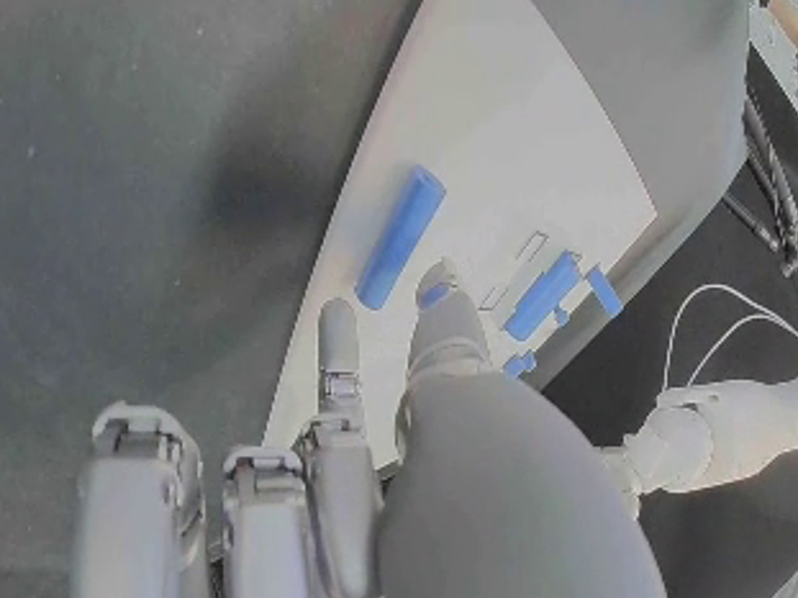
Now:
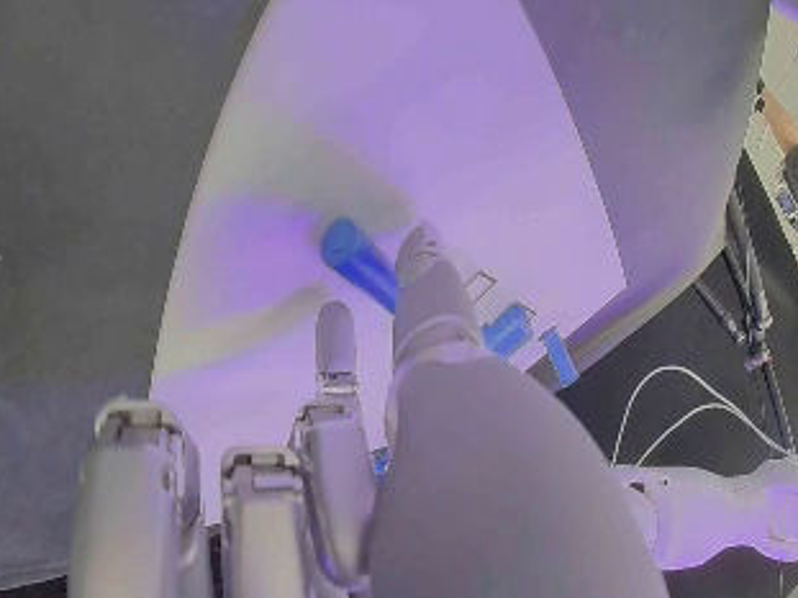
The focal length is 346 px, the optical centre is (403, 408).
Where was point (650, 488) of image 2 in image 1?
[702, 406]
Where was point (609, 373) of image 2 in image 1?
[651, 300]
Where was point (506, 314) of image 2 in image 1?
[558, 263]
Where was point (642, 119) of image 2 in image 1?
[651, 75]
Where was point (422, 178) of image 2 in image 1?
[489, 169]
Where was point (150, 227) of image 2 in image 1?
[295, 241]
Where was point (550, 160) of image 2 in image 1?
[580, 130]
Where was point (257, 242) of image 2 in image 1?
[375, 240]
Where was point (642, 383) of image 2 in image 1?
[684, 305]
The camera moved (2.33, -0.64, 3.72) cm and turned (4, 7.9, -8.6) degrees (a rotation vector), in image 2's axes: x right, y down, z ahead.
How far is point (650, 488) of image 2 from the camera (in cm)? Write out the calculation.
Match in image 1: (702, 406)
Lens distortion: too large to triangulate
Depth by eye: about 35.8 cm
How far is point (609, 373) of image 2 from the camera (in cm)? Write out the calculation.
Match in image 1: (651, 300)
Lens distortion: too large to triangulate
Depth by eye: about 65.5 cm
